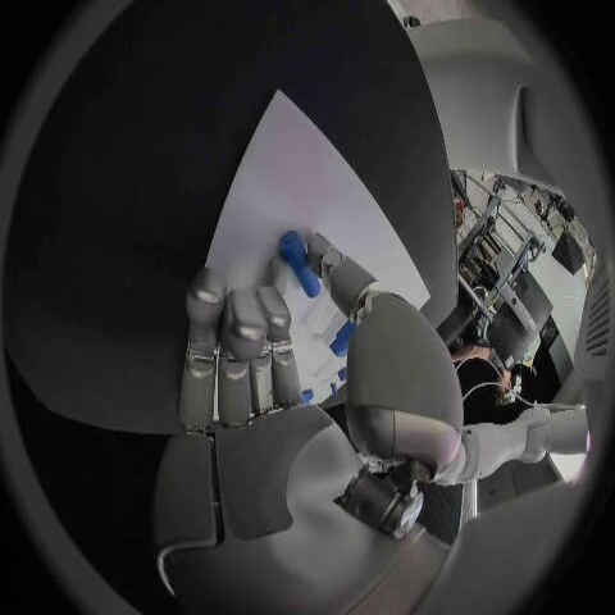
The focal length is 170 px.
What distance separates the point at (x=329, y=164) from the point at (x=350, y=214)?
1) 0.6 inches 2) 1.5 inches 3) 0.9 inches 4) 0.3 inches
2
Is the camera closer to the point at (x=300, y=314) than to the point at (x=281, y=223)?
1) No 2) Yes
1
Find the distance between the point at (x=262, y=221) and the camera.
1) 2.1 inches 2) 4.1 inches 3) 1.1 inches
2
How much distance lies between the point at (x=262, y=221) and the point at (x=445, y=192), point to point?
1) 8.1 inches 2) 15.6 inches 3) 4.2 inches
1
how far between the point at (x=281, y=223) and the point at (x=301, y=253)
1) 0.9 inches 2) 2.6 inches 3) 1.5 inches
1
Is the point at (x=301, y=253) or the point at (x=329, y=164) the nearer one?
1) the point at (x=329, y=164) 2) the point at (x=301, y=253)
1
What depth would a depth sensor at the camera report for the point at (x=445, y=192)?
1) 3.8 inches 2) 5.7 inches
2
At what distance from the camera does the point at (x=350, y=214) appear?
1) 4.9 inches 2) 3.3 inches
1
